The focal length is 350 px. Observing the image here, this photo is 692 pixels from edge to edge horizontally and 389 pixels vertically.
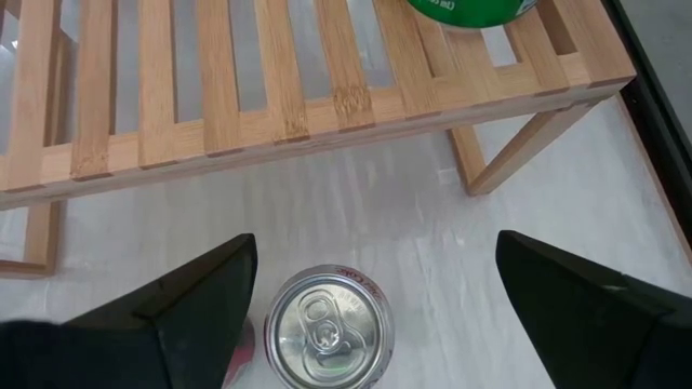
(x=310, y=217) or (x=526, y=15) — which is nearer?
(x=526, y=15)

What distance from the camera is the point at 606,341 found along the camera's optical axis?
0.07 m

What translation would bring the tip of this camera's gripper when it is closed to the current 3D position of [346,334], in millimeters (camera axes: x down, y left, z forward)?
(45, 9, 48)

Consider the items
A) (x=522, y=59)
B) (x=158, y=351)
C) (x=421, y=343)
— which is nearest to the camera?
(x=158, y=351)

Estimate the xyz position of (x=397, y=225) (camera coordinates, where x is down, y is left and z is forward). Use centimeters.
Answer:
(2.7, -4.5, 29.4)

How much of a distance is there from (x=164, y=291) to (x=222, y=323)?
2.0 cm

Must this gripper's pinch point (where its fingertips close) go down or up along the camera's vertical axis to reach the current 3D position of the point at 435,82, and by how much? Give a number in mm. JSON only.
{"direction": "up", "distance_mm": 64}

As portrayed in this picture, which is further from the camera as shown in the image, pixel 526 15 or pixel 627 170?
pixel 627 170

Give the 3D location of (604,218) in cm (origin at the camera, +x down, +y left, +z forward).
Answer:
(2.2, -21.7, 28.8)

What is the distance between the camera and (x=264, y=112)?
143 millimetres

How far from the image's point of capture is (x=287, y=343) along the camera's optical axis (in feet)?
0.52

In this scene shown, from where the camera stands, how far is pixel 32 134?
143mm

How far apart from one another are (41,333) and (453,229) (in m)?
0.28

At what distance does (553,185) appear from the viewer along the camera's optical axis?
11.80 inches

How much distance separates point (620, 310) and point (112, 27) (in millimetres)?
209

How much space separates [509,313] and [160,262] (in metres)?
0.28

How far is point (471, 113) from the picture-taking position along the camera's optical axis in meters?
0.15

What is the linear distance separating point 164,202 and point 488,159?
0.29 metres

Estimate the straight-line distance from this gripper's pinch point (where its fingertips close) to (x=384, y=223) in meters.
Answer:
0.19

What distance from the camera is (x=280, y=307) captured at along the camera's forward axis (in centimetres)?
16.4

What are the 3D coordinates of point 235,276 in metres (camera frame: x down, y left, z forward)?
(0.021, 0.027, 0.088)

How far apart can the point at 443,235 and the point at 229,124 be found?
0.21 metres

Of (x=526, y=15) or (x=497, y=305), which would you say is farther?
(x=497, y=305)

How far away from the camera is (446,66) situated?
0.15 m

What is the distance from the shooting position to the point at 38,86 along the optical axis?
0.492 feet

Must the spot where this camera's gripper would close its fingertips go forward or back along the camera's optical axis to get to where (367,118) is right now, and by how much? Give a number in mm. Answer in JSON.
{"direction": "forward", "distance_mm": 32}

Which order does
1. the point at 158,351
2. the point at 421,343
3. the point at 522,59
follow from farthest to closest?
the point at 421,343 > the point at 522,59 > the point at 158,351
